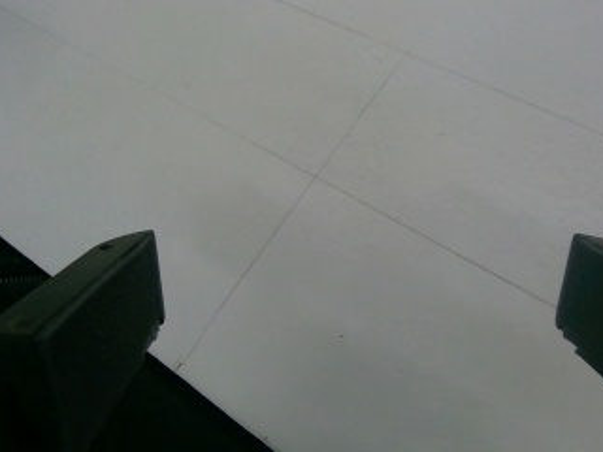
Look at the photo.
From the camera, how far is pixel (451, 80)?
Depth: 0.217m.

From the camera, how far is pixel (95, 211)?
Depth: 0.211m.

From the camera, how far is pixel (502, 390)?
Depth: 0.159m.

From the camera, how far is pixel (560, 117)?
Depth: 0.201m.

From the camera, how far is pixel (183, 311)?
Depth: 0.186m.

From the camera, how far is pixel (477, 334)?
Depth: 0.168m.

